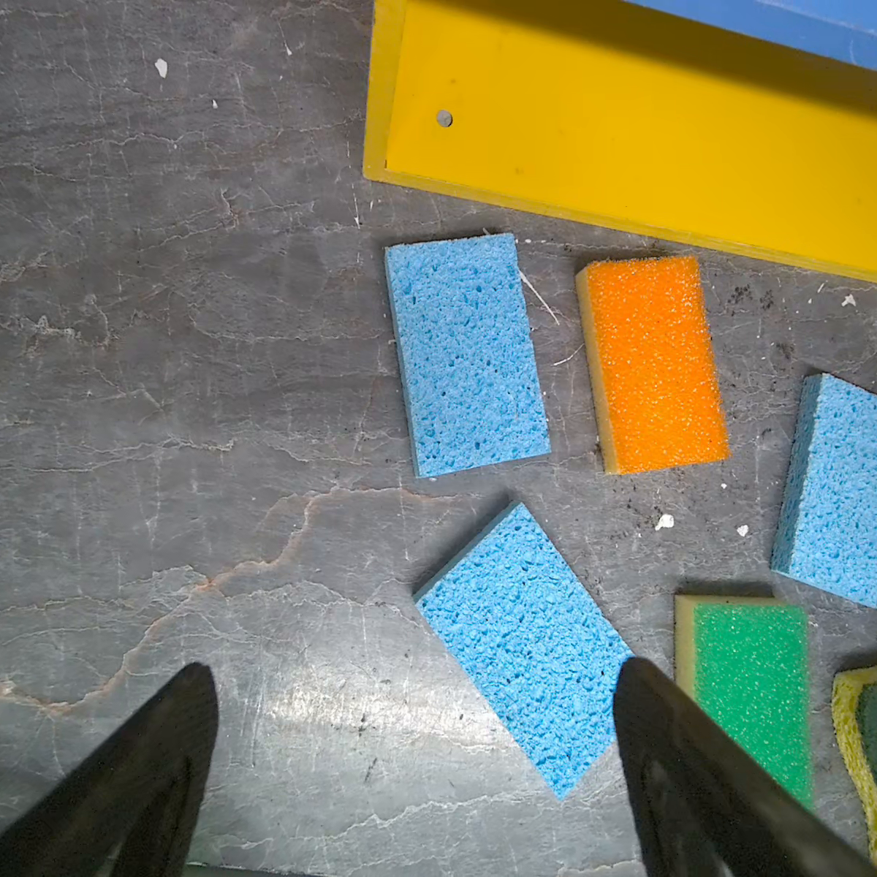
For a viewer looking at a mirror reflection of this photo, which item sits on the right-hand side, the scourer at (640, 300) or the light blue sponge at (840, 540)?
The scourer
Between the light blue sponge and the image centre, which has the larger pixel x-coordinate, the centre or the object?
The object
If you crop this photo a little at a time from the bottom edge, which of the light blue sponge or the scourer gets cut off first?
The light blue sponge
